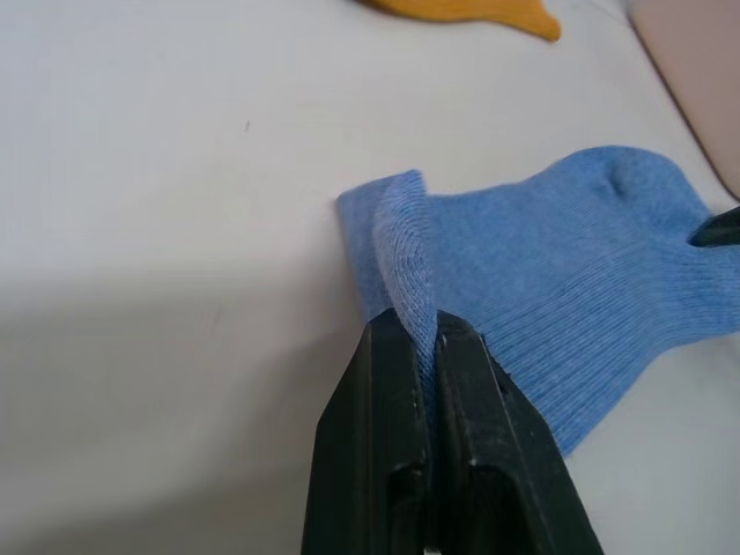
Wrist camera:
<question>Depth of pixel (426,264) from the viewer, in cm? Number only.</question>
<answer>9.8</answer>
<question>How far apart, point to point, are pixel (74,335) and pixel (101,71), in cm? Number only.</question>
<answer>6.7</answer>
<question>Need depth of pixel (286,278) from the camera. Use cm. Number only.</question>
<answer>11.0</answer>
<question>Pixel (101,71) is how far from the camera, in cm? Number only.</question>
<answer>11.0</answer>
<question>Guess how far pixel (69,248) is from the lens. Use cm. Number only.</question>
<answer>8.9</answer>
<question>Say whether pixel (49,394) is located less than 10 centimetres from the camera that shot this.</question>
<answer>yes</answer>
